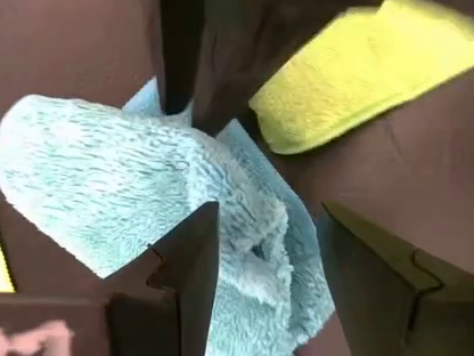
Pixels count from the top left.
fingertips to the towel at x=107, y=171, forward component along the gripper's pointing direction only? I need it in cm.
4.3
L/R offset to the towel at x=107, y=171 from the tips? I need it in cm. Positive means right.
-6.2
